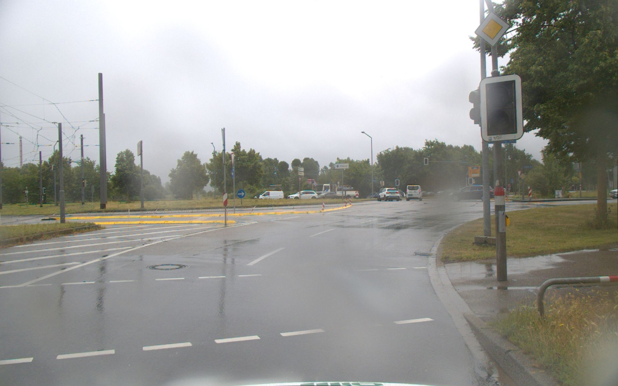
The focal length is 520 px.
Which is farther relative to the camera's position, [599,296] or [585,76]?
[585,76]

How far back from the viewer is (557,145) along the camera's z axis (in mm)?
24706

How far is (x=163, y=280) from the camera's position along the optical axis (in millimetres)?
8702

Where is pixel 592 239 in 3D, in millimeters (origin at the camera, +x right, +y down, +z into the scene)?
(7268, 1237, 13552)

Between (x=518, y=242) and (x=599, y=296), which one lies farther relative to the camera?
(x=518, y=242)

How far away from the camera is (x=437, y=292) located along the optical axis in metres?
7.88

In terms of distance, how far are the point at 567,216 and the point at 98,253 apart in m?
19.9

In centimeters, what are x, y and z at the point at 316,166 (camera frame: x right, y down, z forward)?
(23, -200, 4578)

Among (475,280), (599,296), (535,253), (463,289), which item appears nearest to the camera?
(599,296)

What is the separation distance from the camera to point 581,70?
1475 centimetres

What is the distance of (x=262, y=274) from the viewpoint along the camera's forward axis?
9.11 meters

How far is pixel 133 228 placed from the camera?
19.0 metres

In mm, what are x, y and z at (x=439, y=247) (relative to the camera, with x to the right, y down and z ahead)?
(2951, 1298, 12216)

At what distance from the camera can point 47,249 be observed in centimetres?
1286

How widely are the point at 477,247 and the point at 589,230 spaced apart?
6738 millimetres

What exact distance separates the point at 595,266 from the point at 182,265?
7.69m

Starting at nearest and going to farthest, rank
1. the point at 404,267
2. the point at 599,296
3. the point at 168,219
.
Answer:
the point at 599,296 < the point at 404,267 < the point at 168,219

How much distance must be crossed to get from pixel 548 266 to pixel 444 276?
2.04 meters

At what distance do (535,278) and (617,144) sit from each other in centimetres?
1755

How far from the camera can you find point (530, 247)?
1204 centimetres

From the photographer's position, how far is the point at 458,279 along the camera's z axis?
8.70m

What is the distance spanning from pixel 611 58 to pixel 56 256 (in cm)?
1505

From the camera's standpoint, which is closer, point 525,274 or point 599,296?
point 599,296
